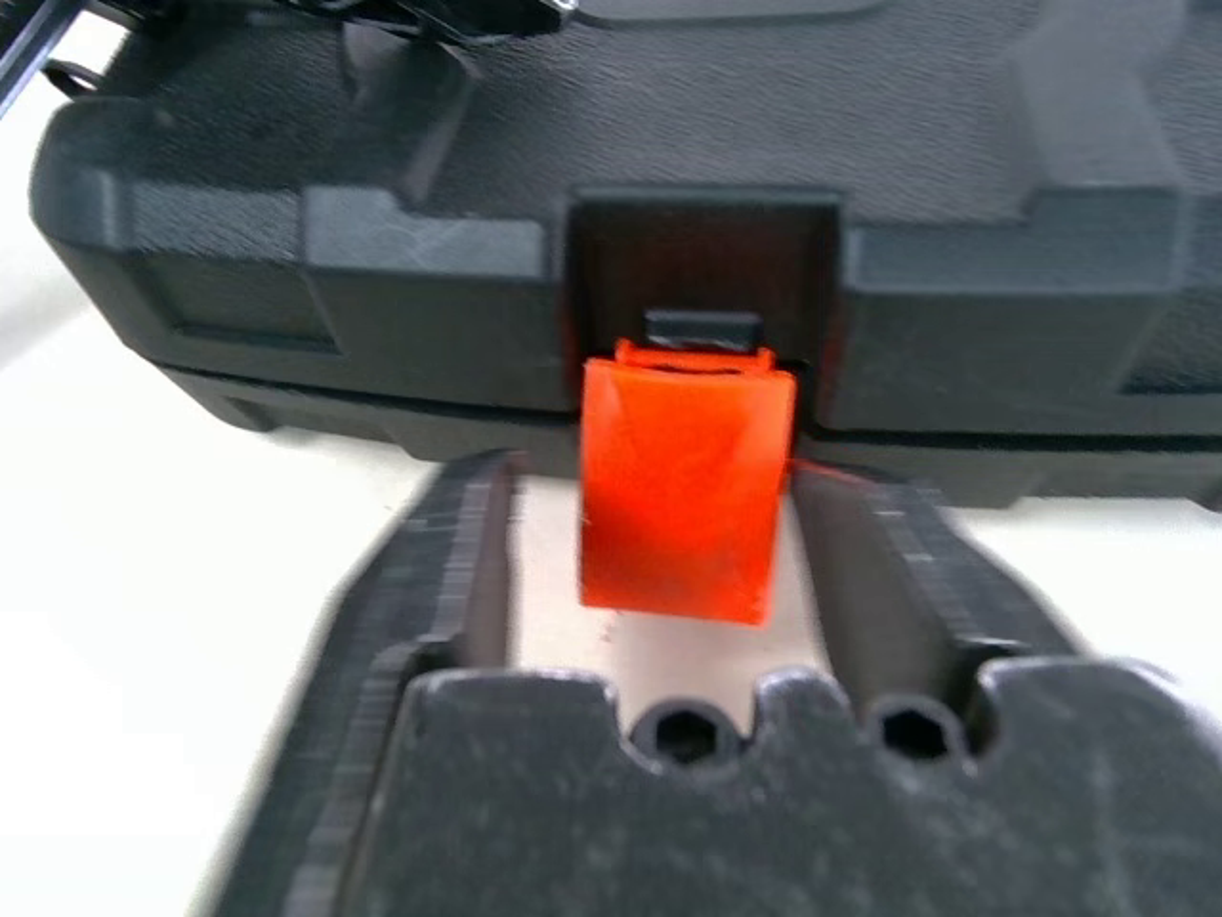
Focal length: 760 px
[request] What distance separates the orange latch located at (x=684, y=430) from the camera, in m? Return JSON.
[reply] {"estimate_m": 0.101}
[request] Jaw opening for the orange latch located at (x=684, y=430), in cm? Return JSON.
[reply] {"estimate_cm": 2.7}
